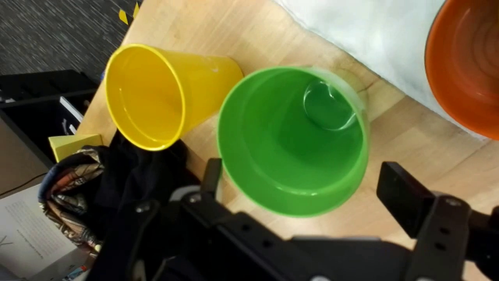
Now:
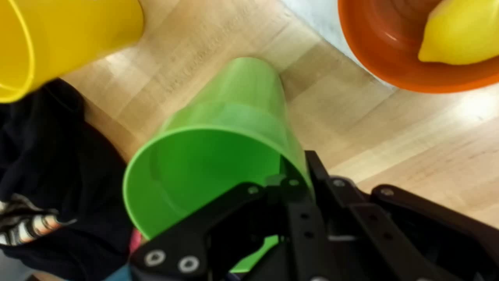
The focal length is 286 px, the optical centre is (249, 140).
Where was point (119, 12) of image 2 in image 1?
[230, 81]
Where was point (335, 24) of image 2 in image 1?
[419, 82]
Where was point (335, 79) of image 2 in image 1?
[420, 131]
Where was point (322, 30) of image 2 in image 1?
[405, 88]
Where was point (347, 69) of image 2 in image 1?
[433, 121]
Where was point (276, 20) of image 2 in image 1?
[361, 82]
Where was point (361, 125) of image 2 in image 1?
[452, 175]
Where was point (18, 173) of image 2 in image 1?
hidden
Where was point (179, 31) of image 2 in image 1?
hidden
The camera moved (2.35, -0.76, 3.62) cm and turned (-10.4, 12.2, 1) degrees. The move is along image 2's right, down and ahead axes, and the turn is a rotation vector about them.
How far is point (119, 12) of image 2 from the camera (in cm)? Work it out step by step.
In image 1: (230, 81)
Lens distortion: small
Corrected for the turn = (230, 81) rotated by (10.4, -12.2, -1) degrees = (162, 21)
Parallax in x = 162 - 119 = 43 px
Pixels from centre = 162 - 249 = -87 px
Depth = (focal length * move right - pixels from centre * move ahead) / parallax = (286 * 2.35 - (-87) * 3.62) / 43 = (672.1 - (-314.94)) / 43 = 987.04 / 43 = 23.0 cm
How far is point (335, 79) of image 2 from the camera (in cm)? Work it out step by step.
In image 1: (420, 131)
Lens distortion: small
Corrected for the turn = (420, 131) rotated by (10.4, -12.2, -1) degrees = (348, 79)
Parallax in x = 348 - 335 = 13 px
Pixels from centre = 348 - 249 = 99 px
Depth = (focal length * move right - pixels from centre * move ahead) / parallax = (286 * 2.35 - 99 * 3.62) / 13 = (672.1 - 358.38) / 13 = 313.72 / 13 = 24.1 cm
